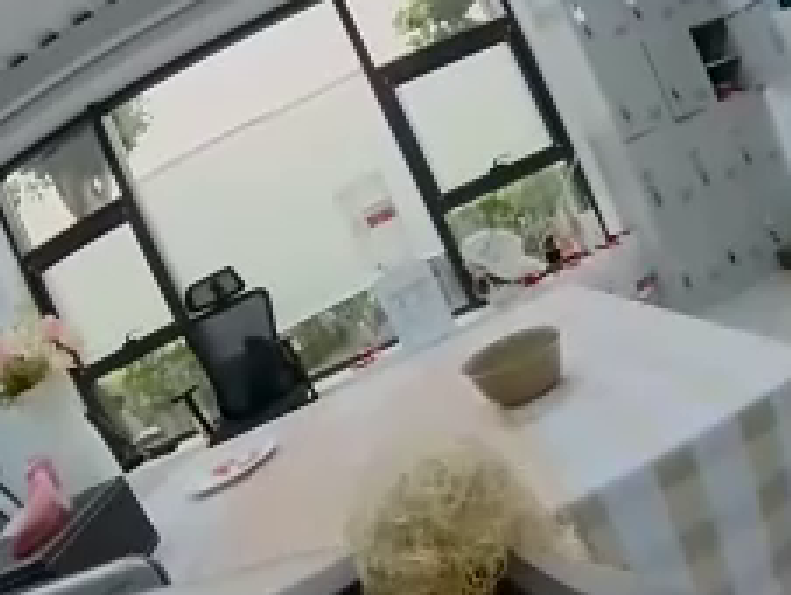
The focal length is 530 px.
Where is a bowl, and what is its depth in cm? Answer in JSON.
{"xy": [519, 358], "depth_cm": 56.7}
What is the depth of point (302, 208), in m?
3.08
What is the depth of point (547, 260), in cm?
303.3
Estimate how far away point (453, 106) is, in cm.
306.5
